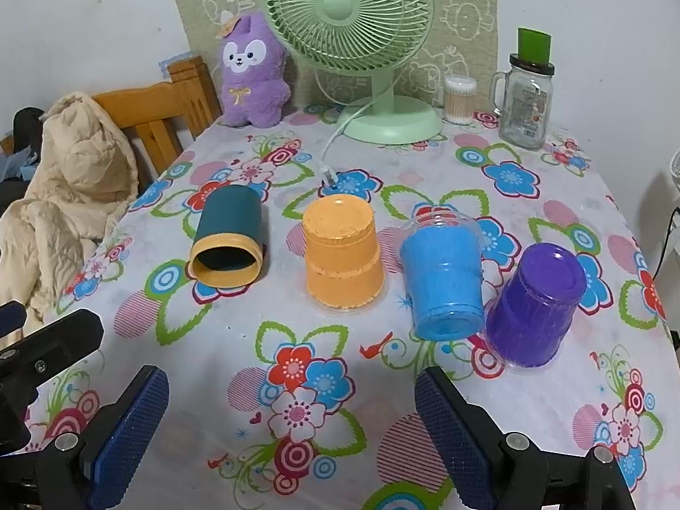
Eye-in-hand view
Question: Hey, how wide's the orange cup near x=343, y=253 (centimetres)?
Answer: 5.9

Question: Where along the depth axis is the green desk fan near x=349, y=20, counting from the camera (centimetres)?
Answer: 31.1

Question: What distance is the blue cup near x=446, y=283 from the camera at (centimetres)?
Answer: 22.2

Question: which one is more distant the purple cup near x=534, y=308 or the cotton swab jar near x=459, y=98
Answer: cotton swab jar

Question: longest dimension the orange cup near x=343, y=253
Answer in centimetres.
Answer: 9.4

